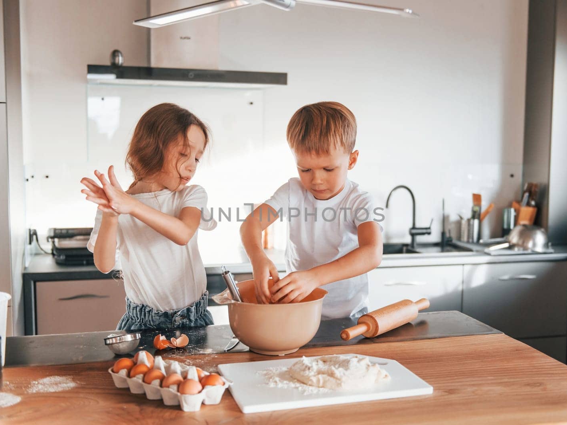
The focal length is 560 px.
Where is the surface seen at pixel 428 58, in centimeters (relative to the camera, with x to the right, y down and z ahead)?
(77, -82, 300)

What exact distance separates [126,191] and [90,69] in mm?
1139

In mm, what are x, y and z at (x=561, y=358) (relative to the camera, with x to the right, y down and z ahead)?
(1381, 726, 2772)

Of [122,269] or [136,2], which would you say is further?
[136,2]

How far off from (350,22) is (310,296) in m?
2.05

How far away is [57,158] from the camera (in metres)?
2.65

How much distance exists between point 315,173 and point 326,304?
16.2 inches

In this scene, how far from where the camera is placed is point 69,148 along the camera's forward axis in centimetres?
265

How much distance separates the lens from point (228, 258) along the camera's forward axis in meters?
2.62

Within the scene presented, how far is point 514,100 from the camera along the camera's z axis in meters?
3.15

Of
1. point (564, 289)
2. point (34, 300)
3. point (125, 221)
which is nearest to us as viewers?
point (125, 221)

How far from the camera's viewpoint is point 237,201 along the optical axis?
112 inches

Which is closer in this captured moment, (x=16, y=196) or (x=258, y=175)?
(x=16, y=196)

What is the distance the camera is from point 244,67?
9.17 ft

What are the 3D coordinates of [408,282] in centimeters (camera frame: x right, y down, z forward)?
(57, 32, 256)

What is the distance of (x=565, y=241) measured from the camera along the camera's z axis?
3.06 meters

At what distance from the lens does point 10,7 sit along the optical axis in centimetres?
222

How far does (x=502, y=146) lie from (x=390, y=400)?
255 centimetres

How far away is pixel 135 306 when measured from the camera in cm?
144

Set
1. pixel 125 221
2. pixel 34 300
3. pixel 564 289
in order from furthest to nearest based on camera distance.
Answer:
1. pixel 564 289
2. pixel 34 300
3. pixel 125 221

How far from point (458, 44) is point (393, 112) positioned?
523mm

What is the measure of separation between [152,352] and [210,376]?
0.28 metres
